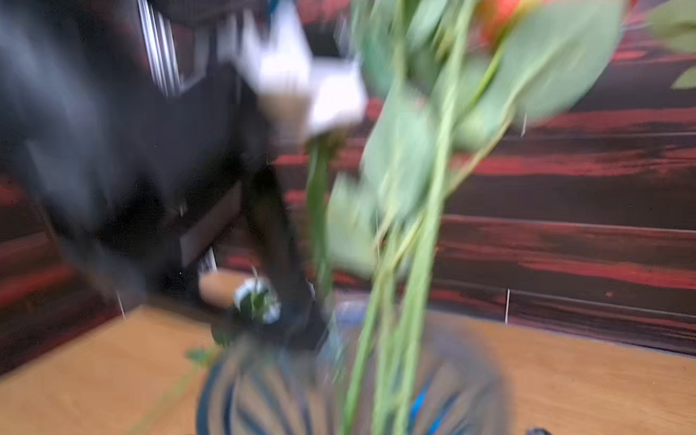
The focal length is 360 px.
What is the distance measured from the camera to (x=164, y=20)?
121 millimetres

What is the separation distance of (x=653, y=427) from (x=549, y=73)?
15.86 inches

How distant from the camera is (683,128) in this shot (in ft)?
1.38

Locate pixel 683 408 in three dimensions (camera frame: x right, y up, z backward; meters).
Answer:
(0.368, -0.197, -0.365)

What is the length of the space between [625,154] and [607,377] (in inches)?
10.31

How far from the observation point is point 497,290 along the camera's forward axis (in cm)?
56.3

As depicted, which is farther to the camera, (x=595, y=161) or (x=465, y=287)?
(x=465, y=287)

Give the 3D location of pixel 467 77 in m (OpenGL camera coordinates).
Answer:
(0.054, 0.057, -0.163)

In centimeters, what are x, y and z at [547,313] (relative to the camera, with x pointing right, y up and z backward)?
(31.0, -14.0, -53.5)

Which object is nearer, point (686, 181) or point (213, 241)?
point (213, 241)

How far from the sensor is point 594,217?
480 mm

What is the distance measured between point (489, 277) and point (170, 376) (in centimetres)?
49.8

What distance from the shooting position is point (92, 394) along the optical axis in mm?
460

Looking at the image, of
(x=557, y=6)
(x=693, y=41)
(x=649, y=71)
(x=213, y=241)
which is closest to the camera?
(x=213, y=241)

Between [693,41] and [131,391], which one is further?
[131,391]

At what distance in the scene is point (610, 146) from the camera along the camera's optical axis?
1.496ft

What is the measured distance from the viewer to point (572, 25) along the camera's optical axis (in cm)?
14.3

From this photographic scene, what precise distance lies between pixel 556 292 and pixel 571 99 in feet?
1.51

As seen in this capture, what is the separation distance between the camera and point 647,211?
0.45m

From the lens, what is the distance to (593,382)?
1.352 ft

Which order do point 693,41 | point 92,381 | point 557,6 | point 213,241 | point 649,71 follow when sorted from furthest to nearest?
1. point 92,381
2. point 649,71
3. point 693,41
4. point 557,6
5. point 213,241

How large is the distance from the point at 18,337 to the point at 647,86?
0.97 meters

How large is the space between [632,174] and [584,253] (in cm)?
11.1
